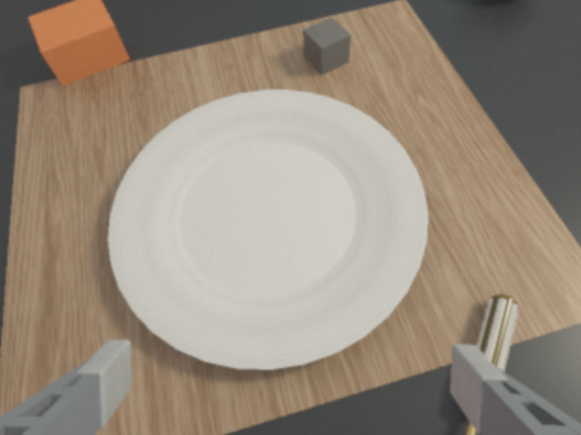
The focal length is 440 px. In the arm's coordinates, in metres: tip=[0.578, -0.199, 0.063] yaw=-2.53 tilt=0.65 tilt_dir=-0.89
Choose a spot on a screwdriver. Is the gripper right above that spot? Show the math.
Screwdriver: at (496, 352)
Spot straight below the gripper: (303, 419)
Gap right in the image ≈ 0.110 m
Gap up in the image ≈ 0.034 m
Image right, in the arm's axes = (cos(yaw), sin(yaw)) = (cos(-2.53), sin(-2.53)) = (-0.819, -0.574)
Image up, in the arm's axes = (-sin(yaw), cos(yaw)) = (0.574, -0.819)
Move = gap right * image right + gap up * image up = 0.110 * (-0.819, -0.574) + 0.034 * (0.574, -0.819) = (-0.071, -0.091) m
Goal = tip + move = (0.578, -0.199) + (-0.071, -0.091) = (0.507, -0.290) m
Distance to move = sqrt((-0.071)^2 + (-0.091)^2) = 0.115 m
Lined up (within 0.02 m)? 0.115 >= 0.02, so no
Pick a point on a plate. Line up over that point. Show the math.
Plate: at (268, 228)
Spot straight below the gripper: (303, 419)
Gap right in the image ≈ -0.024 m
Gap up in the image ≈ 0.122 m
Image right, in the arm's axes = (cos(yaw), sin(yaw)) = (cos(-2.53), sin(-2.53)) = (-0.819, -0.574)
Image up, in the arm's axes = (-sin(yaw), cos(yaw)) = (0.574, -0.819)
Move = gap right * image right + gap up * image up = -0.024 * (-0.819, -0.574) + 0.122 * (0.574, -0.819) = (0.090, -0.086) m
Goal = tip + move = (0.578, -0.199) + (0.090, -0.086) = (0.668, -0.285) m
Distance to move = sqrt(0.090^2 + (-0.086)^2) = 0.124 m
Lined up to begin with (within 0.02 m)? 0.124 >= 0.02, so no
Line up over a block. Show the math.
Block: at (326, 46)
Spot straight below the gripper: (303, 419)
Gap right in the image ≈ 0.021 m
Gap up in the image ≈ 0.283 m
Image right, in the arm's axes = (cos(yaw), sin(yaw)) = (cos(-2.53), sin(-2.53)) = (-0.819, -0.574)
Image up, in the arm's axes = (-sin(yaw), cos(yaw)) = (0.574, -0.819)
Move = gap right * image right + gap up * image up = 0.021 * (-0.819, -0.574) + 0.283 * (0.574, -0.819) = (0.145, -0.244) m
Goal = tip + move = (0.578, -0.199) + (0.145, -0.244) = (0.723, -0.443) m
Distance to move = sqrt(0.145^2 + (-0.244)^2) = 0.284 m
Lined up to begin with (within 0.02 m)? 0.284 >= 0.02, so no
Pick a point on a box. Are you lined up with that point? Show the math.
Box: at (78, 38)
Spot straight below the gripper: (303, 419)
Gap right in the image ≈ -0.195 m
Gap up in the image ≈ 0.295 m
Image right, in the arm's axes = (cos(yaw), sin(yaw)) = (cos(-2.53), sin(-2.53)) = (-0.819, -0.574)
Image up, in the arm's axes = (-sin(yaw), cos(yaw)) = (0.574, -0.819)
Move = gap right * image right + gap up * image up = -0.195 * (-0.819, -0.574) + 0.295 * (0.574, -0.819) = (0.329, -0.130) m
Goal = tip + move = (0.578, -0.199) + (0.329, -0.130) = (0.907, -0.329) m
Distance to move = sqrt(0.329^2 + (-0.130)^2) = 0.354 m
Lined up (within 0.02 m)? 0.354 >= 0.02, so no
